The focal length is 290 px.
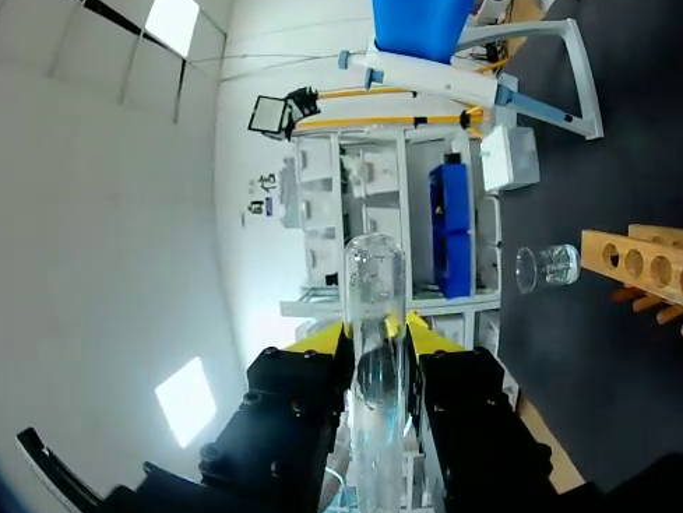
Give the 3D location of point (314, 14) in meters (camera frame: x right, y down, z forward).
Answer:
(-0.339, -2.274, 2.118)

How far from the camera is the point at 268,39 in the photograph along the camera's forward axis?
2.239 m

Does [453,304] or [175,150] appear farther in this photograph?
[175,150]

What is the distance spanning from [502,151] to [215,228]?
2623 millimetres

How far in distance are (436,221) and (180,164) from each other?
6.847 ft

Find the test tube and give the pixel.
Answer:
(375, 297)

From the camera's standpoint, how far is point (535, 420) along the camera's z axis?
1584 mm

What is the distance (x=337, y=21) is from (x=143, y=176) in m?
2.147

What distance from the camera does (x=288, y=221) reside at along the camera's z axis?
2.471 m

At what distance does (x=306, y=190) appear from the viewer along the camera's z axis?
189.8 centimetres

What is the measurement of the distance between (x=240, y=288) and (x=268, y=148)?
1.295 metres

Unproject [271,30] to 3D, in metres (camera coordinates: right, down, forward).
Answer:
(-0.774, -2.169, 2.216)

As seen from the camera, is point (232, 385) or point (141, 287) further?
point (232, 385)

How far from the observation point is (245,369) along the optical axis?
2.841 m

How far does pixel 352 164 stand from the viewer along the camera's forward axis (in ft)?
5.458

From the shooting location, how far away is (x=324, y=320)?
2.292 metres

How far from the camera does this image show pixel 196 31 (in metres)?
1.837

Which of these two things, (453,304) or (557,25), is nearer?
(557,25)
